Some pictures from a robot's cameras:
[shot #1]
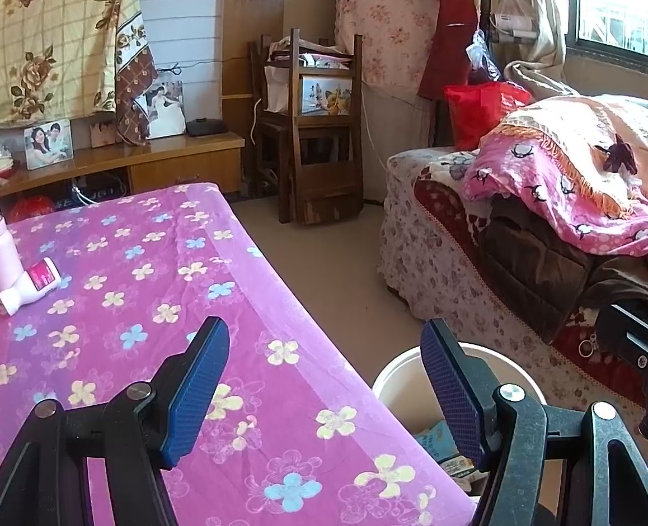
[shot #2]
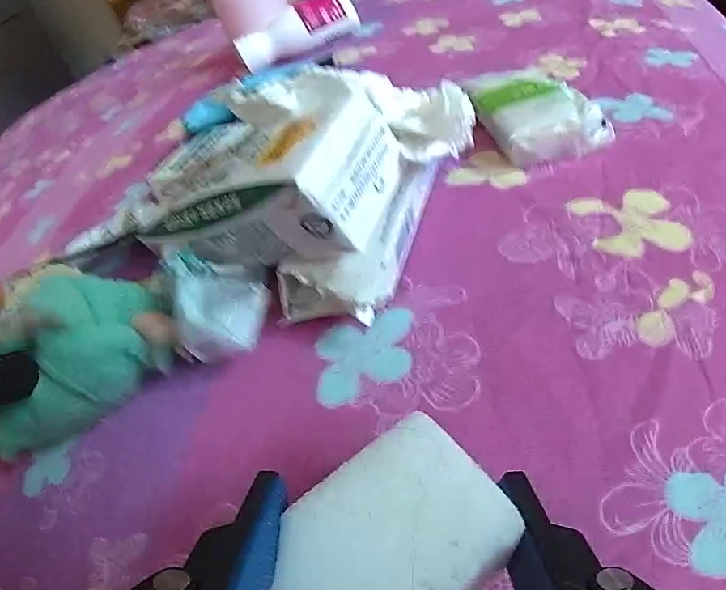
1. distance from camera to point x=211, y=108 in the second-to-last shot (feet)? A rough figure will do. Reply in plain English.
About 5 feet.
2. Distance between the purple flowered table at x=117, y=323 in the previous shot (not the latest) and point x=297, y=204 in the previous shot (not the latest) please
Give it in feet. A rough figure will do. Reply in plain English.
Roughly 4 feet.
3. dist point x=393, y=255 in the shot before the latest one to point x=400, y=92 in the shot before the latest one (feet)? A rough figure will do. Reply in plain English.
Around 3 feet.
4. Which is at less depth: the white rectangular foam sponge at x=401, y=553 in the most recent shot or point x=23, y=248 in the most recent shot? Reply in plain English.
The white rectangular foam sponge at x=401, y=553 in the most recent shot, it seems.
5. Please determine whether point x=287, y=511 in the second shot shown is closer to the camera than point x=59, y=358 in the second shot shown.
Yes
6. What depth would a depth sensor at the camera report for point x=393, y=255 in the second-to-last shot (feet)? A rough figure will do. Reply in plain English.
The camera is 4 feet from point x=393, y=255 in the second-to-last shot.
